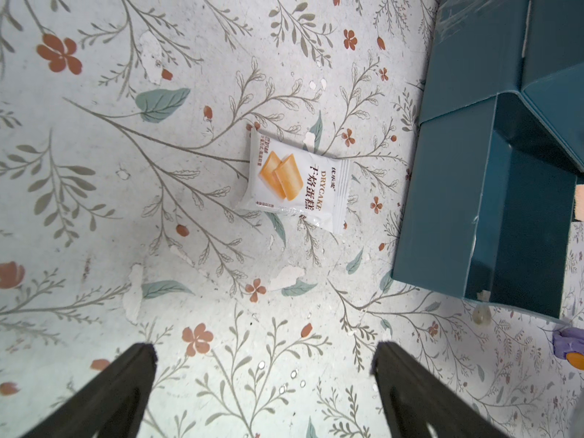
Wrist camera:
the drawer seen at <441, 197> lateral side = Right.
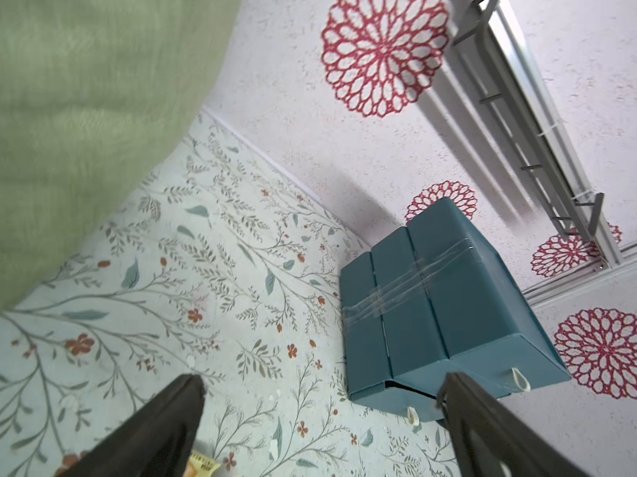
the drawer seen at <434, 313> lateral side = Right.
